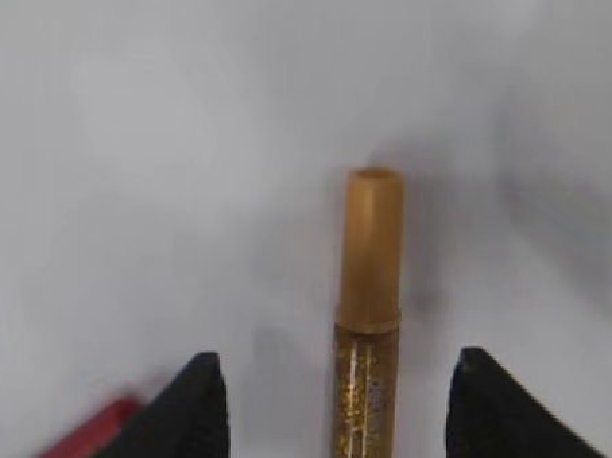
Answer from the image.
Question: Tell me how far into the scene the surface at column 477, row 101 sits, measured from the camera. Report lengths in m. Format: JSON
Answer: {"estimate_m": 0.133}

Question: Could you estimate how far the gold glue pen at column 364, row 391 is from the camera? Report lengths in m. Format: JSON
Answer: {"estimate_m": 0.137}

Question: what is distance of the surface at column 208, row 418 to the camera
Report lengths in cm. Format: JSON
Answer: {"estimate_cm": 10.3}

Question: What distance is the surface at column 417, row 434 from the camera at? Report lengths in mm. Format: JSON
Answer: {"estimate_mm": 154}

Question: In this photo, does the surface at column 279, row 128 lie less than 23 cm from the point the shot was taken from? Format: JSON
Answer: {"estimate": true}

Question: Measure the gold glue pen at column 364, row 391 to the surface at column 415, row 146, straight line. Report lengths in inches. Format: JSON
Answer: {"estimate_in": 2.0}

